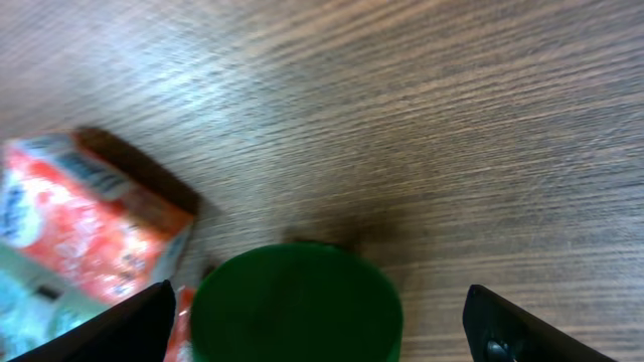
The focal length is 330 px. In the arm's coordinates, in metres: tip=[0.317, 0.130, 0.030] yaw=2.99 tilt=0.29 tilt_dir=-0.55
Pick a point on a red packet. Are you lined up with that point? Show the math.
Red packet: pixel (97, 229)
Where the gripper would land: (318, 299)
Offset right in the image ≈ -0.093 m
Offset up in the image ≈ 0.005 m
Image right, in the arm's axes = (cos(yaw), sin(yaw)) = (cos(2.99), sin(2.99)) = (-0.989, 0.151)
Image up, in the arm's axes = (-sin(yaw), cos(yaw)) = (-0.151, -0.989)
Move = offset right * image right + offset up * image up = -0.093 * (-0.989, 0.151) + 0.005 * (-0.151, -0.989) = (0.091, -0.019) m
Target = tip + move = (0.317, 0.130) + (0.091, -0.019) = (0.408, 0.111) m
Distance to move = sqrt(0.091^2 + (-0.019)^2) = 0.093 m
Lined up (within 0.02 m)? 0.093 >= 0.02, so no
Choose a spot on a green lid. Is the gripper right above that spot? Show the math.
Green lid: pixel (296, 305)
Where the gripper would land: (318, 299)
Offset right in the image ≈ -0.007 m
Offset up in the image ≈ -0.003 m
Image right, in the arm's axes = (cos(yaw), sin(yaw)) = (cos(2.99), sin(2.99)) = (-0.989, 0.151)
Image up, in the arm's axes = (-sin(yaw), cos(yaw)) = (-0.151, -0.989)
Move = offset right * image right + offset up * image up = -0.007 * (-0.989, 0.151) + (-0.003) * (-0.151, -0.989) = (0.007, 0.002) m
Target = tip + move = (0.317, 0.130) + (0.007, 0.002) = (0.324, 0.132) m
Distance to move = sqrt(0.007^2 + 0.002^2) = 0.007 m
Lined up (within 0.02 m)? 0.007 < 0.02, so yes
